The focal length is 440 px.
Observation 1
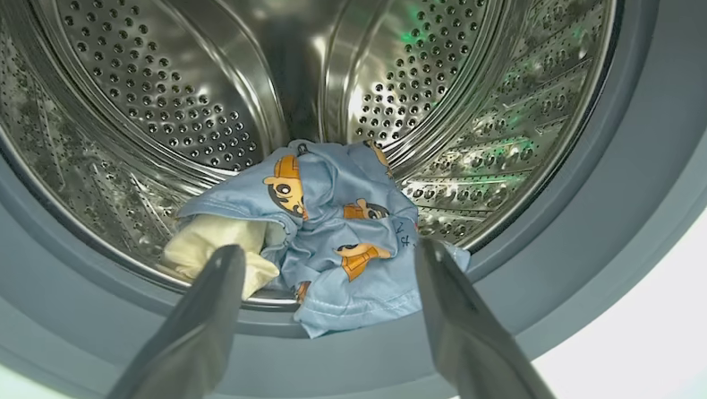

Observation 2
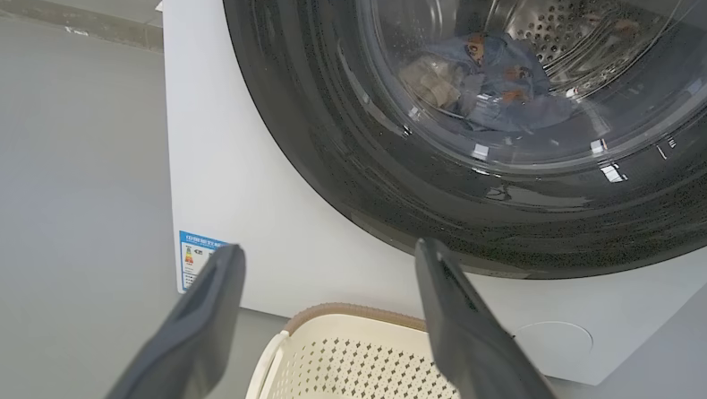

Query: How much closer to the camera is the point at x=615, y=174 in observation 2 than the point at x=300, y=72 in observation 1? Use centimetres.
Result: 6.1
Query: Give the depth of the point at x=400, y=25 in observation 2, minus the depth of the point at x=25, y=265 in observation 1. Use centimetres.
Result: 20.8
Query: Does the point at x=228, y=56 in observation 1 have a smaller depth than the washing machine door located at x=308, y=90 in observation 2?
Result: No
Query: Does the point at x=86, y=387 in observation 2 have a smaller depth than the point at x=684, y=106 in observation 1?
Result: No
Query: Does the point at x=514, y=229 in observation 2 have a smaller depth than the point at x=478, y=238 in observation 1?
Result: No
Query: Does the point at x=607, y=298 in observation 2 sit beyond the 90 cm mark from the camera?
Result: No
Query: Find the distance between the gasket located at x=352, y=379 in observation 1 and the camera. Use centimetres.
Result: 23.3
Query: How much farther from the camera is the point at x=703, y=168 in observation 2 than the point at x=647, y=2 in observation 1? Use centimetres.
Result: 16.0
